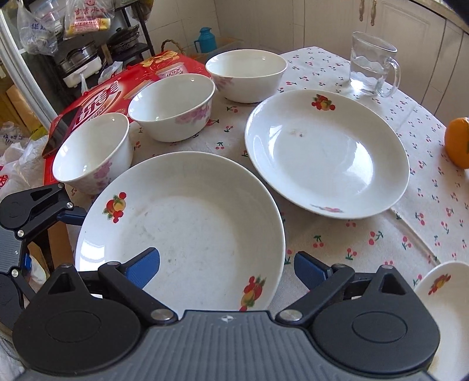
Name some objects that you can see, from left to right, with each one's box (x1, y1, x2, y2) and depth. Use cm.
- red cardboard box: [44, 51, 210, 185]; 43.4 cm
- white bowl: [52, 113, 133, 195]; 25.3 cm
- metal cooking pot: [58, 42, 97, 74]; 74.1 cm
- white plate: [75, 152, 285, 317]; 19.2 cm
- clear plastic bag: [98, 61, 123, 85]; 75.2 cm
- metal cooking pot: [106, 25, 140, 54]; 94.0 cm
- white bowl: [128, 74, 215, 142]; 28.2 cm
- blue thermos jug: [194, 27, 217, 53]; 125.0 cm
- white bowl: [205, 50, 288, 103]; 30.0 cm
- white plate: [245, 90, 409, 219]; 22.5 cm
- glass pitcher: [350, 32, 401, 97]; 22.1 cm

